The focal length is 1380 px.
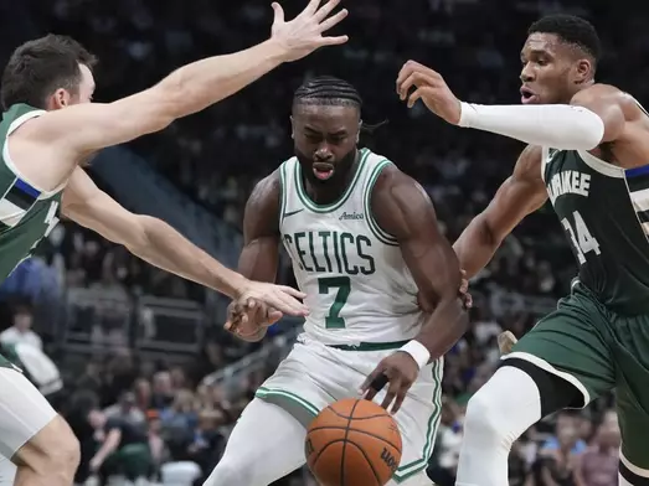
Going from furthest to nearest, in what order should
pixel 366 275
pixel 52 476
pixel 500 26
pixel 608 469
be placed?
pixel 500 26 → pixel 608 469 → pixel 366 275 → pixel 52 476

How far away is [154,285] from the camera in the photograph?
15.5 metres

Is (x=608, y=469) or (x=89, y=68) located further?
(x=608, y=469)

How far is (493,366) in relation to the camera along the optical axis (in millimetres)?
13769

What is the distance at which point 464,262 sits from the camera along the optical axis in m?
6.50

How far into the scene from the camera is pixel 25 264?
46.3ft

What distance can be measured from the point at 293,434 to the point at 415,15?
15255 mm

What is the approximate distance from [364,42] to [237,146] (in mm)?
3025

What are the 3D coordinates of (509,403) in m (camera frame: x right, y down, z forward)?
(0.72, 0.63, 5.37)

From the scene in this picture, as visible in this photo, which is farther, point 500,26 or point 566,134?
point 500,26

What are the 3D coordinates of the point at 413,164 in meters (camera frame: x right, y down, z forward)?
(1.18, -1.04, 18.18)

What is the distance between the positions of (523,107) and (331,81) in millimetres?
972

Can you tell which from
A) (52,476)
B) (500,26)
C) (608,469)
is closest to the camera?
(52,476)

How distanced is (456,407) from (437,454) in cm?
109

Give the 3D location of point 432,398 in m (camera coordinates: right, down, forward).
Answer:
(0.47, 0.68, 6.00)

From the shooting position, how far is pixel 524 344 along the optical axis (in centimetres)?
570

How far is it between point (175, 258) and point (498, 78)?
14.3 meters

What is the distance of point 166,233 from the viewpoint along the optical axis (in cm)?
576

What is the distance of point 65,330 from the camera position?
14224 mm

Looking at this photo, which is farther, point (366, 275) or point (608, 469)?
point (608, 469)

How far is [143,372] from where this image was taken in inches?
521

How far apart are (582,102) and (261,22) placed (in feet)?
49.5

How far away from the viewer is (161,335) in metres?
14.6
